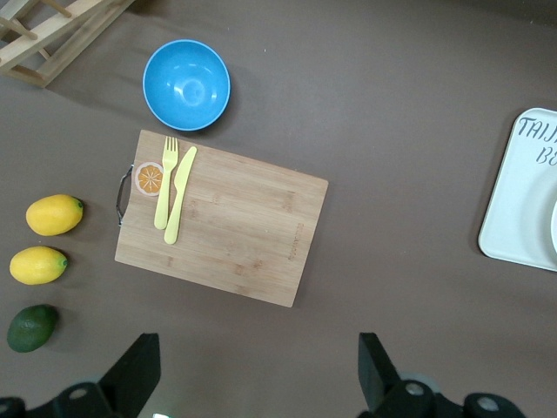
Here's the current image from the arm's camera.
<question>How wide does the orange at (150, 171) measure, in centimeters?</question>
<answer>about 4.6 cm</answer>
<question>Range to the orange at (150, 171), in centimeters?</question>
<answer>about 57.1 cm</answer>
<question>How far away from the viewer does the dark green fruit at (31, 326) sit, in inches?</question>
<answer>about 22.7 in</answer>
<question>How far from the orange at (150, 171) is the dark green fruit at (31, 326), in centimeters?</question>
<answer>about 33.8 cm</answer>
